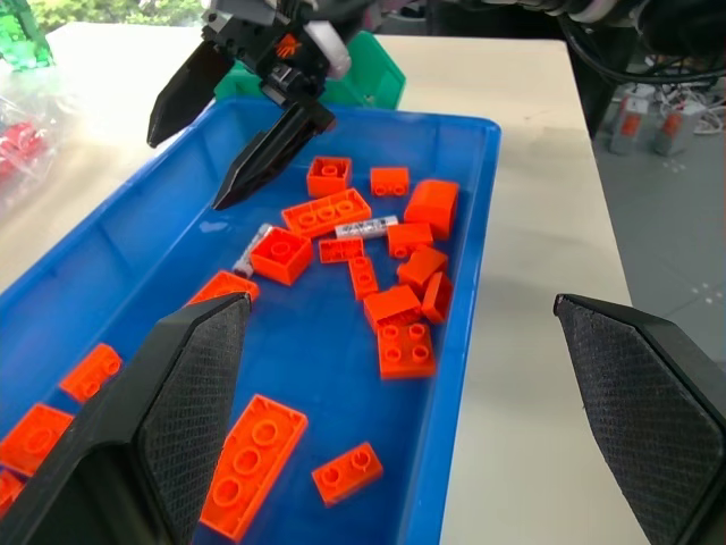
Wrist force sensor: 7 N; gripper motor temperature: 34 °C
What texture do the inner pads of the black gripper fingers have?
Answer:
A fine mesh-like texture
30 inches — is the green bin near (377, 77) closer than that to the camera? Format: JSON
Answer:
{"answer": true}
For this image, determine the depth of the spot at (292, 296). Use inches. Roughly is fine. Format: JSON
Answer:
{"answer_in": 11}
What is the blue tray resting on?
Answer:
The blue tray is on a pale table.
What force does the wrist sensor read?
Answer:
7 N
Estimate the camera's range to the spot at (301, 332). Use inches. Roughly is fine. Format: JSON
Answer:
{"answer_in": 10}
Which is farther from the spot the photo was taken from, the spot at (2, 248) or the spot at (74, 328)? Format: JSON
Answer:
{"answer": "spot at (2, 248)"}
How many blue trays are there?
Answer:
There is one blue tray.
